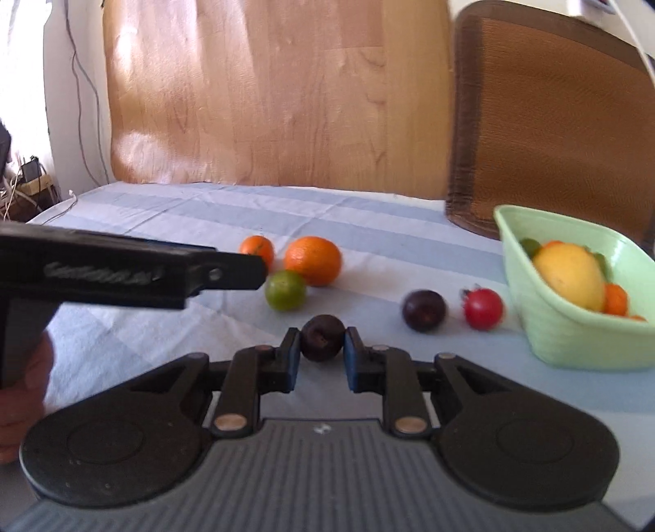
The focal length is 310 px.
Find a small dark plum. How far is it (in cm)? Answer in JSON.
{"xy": [323, 337], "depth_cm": 13.3}
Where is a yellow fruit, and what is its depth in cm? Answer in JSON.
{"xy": [571, 271], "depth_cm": 13.6}
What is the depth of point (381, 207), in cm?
39.5
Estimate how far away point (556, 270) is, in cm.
14.3
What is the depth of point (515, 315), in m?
0.188
